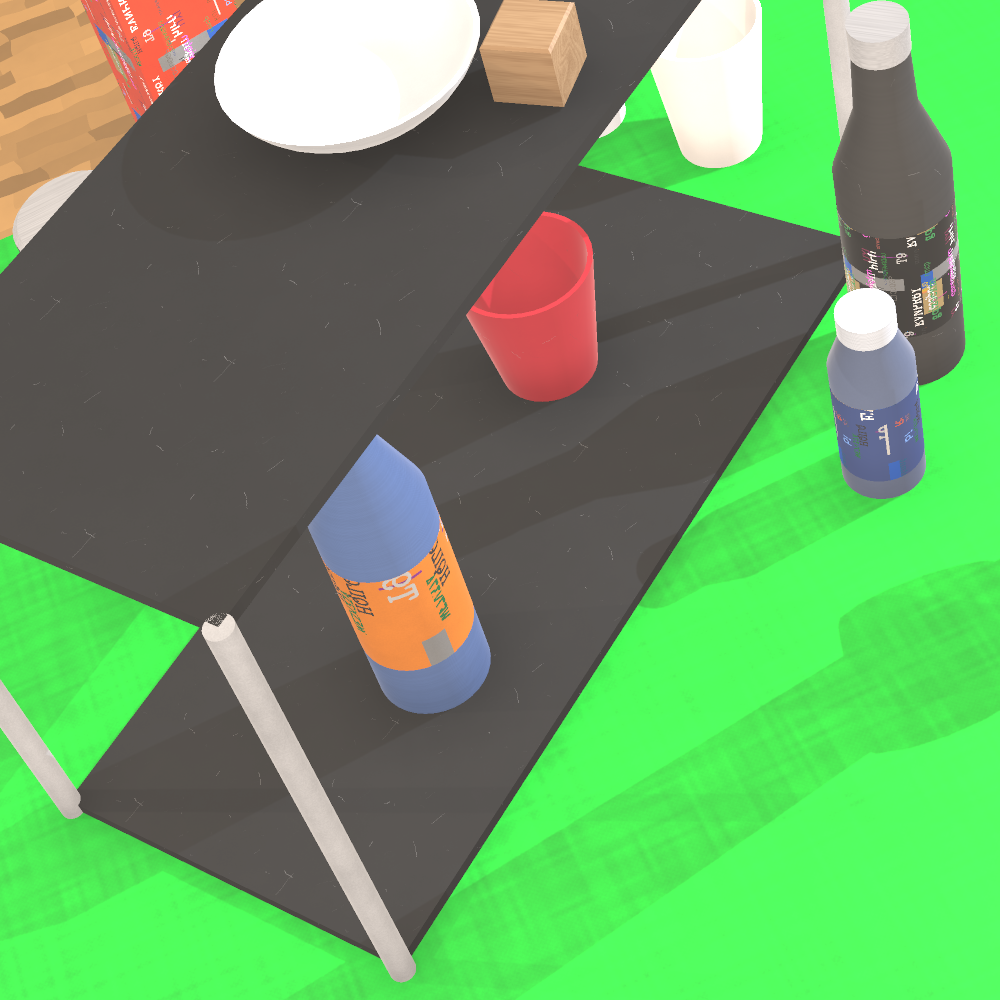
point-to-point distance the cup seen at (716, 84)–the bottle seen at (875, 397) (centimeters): 27
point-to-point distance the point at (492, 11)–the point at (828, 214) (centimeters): 34
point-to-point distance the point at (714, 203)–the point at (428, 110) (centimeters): 40
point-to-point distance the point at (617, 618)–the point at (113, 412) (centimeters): 33
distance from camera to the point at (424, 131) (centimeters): 99
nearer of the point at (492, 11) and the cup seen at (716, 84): point at (492, 11)
